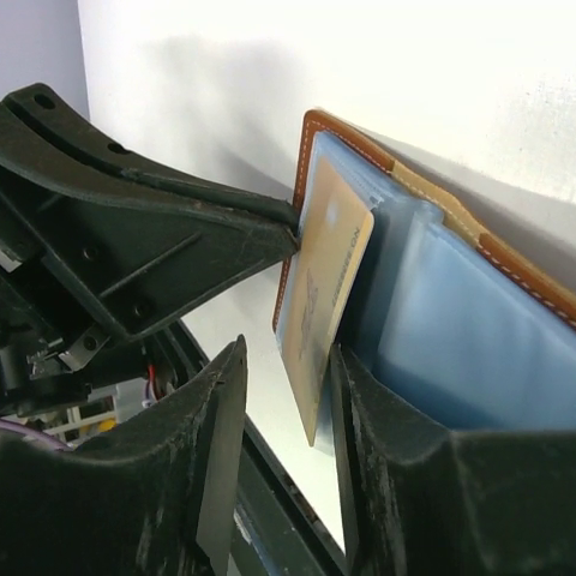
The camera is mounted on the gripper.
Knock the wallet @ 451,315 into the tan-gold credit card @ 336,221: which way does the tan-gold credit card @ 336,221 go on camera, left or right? Left.
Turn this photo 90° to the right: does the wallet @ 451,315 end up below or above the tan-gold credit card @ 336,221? Below.
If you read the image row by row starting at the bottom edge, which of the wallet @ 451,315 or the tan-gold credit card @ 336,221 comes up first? The wallet.
